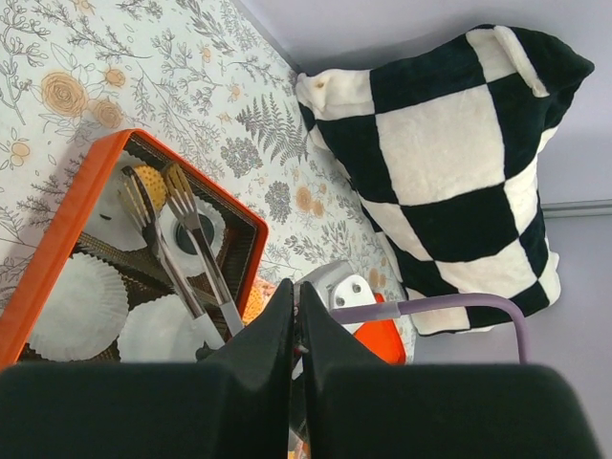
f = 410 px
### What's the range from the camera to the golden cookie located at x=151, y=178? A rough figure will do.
About 39 centimetres.

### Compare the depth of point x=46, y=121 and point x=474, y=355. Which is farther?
Point x=474, y=355.

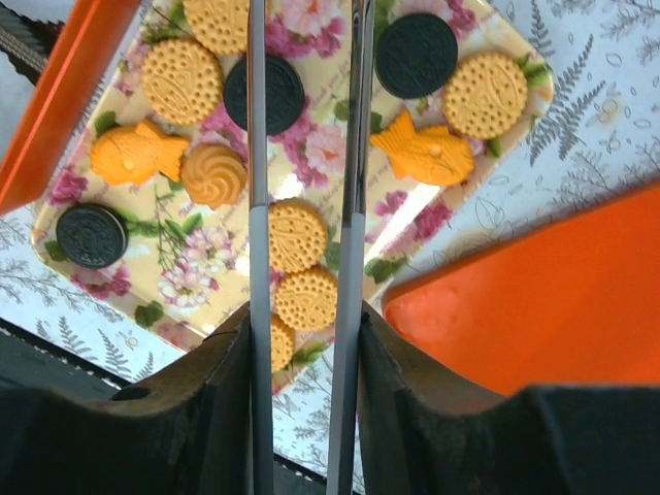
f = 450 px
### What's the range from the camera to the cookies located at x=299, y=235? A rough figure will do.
About 29 centimetres.

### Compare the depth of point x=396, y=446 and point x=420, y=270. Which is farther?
Point x=420, y=270.

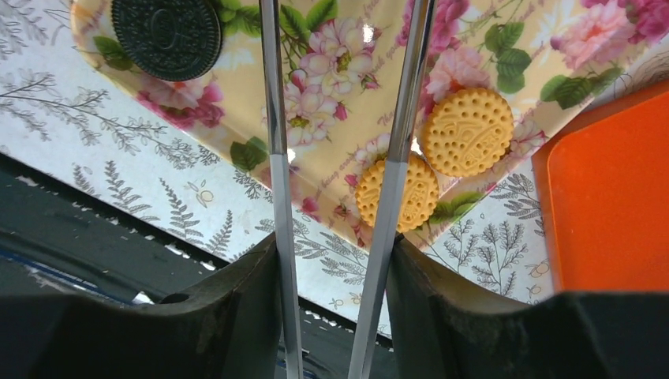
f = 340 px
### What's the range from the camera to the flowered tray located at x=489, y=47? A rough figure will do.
About 17 centimetres.

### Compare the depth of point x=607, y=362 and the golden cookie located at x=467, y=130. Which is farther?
The golden cookie located at x=467, y=130.

